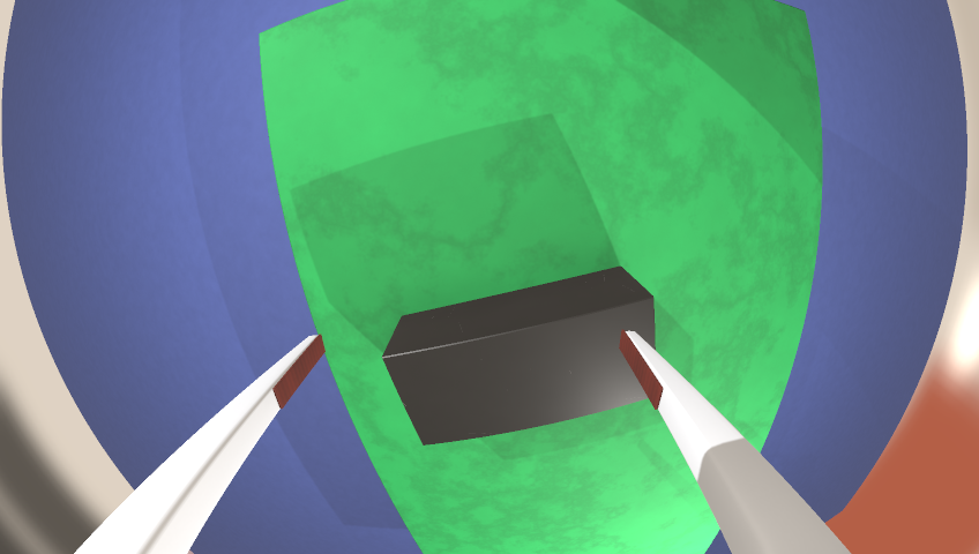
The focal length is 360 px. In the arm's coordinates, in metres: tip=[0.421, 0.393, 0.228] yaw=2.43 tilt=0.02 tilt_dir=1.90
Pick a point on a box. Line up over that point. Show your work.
Box: at (520, 357)
Spot straight below the gripper: (478, 228)
Offset right in the image ≈ 0.028 m
Offset up in the image ≈ -0.076 m
Image right, in the arm's axes = (cos(yaw), sin(yaw)) = (cos(2.43), sin(2.43)) = (-0.757, 0.653)
Image up, in the arm's axes = (-sin(yaw), cos(yaw)) = (-0.653, -0.757)
Move = offset right * image right + offset up * image up = 0.028 * (-0.757, 0.653) + (-0.076) * (-0.653, -0.757) = (0.028, 0.076) m
New position = tip + move = (0.421, 0.393) + (0.028, 0.076) = (0.449, 0.469) m
Length of the move = sqrt(0.028^2 + 0.076^2) = 0.081 m
Lined up already (within 0.02 m)? 0.081 >= 0.02, so no
